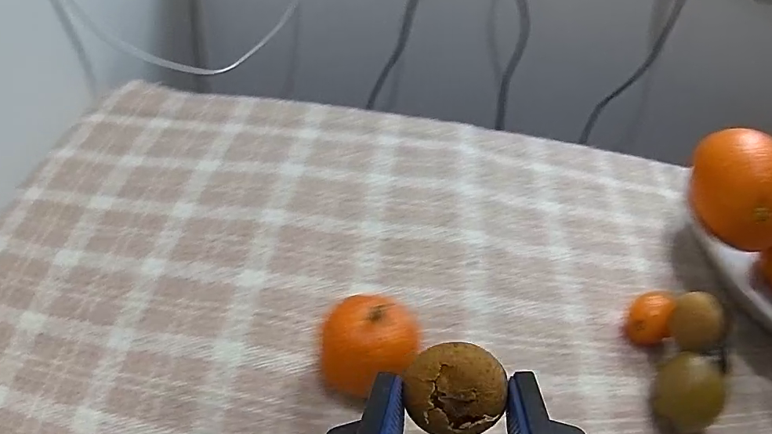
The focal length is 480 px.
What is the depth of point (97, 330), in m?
0.16
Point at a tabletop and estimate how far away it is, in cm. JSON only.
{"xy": [152, 229], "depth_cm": 19.8}
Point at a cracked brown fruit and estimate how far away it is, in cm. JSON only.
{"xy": [455, 389], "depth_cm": 11.1}
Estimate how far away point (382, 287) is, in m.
0.21
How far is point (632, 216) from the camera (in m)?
0.29
